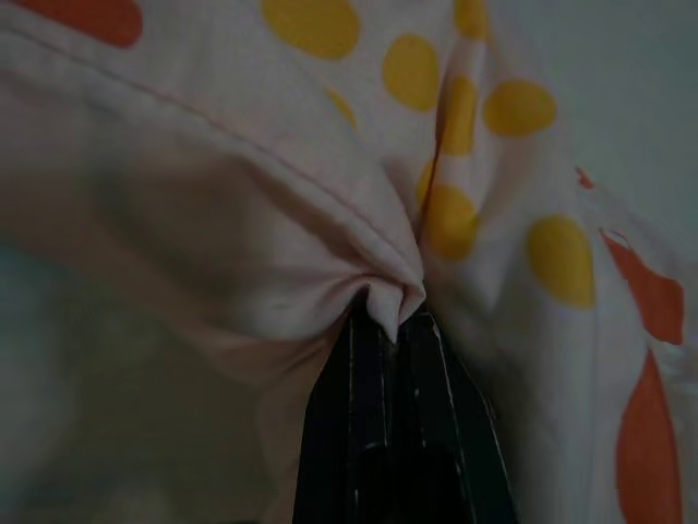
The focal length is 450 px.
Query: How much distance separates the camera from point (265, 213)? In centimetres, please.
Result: It's 7.4 cm away.
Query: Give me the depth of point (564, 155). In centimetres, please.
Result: I'd say 9.3 cm.
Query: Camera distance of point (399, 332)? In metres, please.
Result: Maybe 0.081 m.
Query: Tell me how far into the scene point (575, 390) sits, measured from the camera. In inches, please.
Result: Depth: 3.0 in.
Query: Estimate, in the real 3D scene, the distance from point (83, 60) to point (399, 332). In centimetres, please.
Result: Around 6.6 cm, point to point.
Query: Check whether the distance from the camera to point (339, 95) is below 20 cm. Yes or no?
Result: Yes
